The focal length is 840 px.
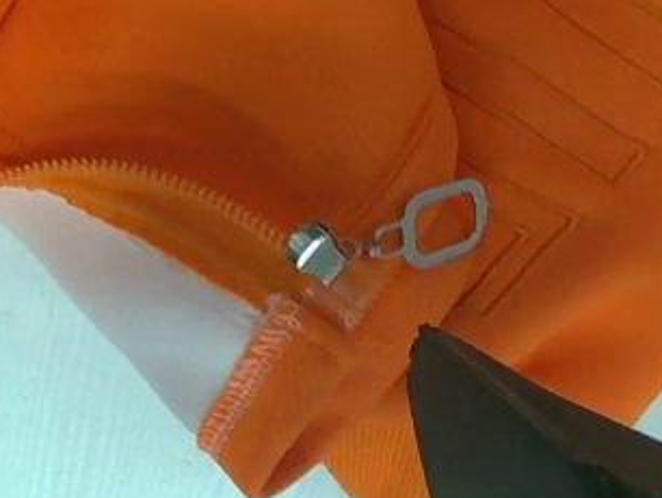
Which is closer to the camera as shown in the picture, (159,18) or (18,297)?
(159,18)

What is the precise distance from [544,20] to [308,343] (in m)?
0.09

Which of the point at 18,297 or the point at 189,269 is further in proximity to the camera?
the point at 18,297

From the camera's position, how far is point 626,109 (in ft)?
0.67

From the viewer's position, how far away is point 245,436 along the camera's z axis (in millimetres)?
187

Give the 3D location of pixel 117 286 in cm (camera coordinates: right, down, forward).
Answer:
(-5.1, 0.9, 19.5)

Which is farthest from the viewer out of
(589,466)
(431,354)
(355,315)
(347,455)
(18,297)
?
(18,297)

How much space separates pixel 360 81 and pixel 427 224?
3.4cm

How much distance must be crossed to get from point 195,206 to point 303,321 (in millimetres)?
34

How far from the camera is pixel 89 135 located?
8.02 inches

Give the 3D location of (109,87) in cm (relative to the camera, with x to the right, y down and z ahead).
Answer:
(-5.5, -4.0, 20.3)

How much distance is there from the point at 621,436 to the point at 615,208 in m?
0.11

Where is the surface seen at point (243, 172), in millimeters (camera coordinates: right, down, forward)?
(-20, -17, 187)

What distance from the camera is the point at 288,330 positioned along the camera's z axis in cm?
18.0

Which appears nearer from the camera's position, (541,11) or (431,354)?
(431,354)

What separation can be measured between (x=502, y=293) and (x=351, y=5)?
0.07 m

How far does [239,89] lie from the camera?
192 millimetres

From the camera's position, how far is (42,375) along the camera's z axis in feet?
0.88

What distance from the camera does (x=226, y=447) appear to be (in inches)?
7.49

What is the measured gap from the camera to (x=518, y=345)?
201 millimetres

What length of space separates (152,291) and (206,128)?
0.04m

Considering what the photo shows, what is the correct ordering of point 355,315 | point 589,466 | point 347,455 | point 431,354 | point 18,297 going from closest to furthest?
point 589,466
point 431,354
point 355,315
point 347,455
point 18,297

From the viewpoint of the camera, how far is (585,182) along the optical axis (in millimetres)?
201
